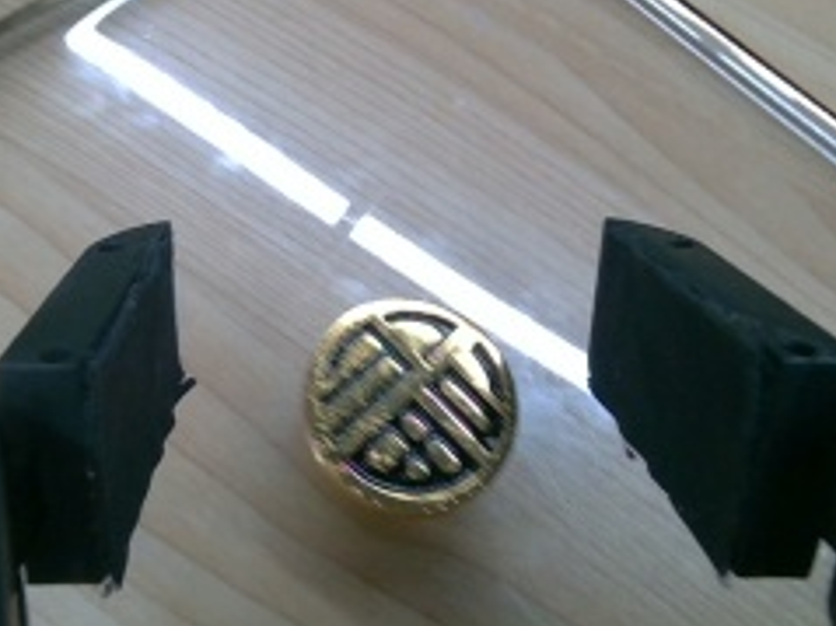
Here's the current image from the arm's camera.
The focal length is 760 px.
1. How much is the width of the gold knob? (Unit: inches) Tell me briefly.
I'd say 1.3 in.
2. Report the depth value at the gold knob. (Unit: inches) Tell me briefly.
4.6 in from the camera.
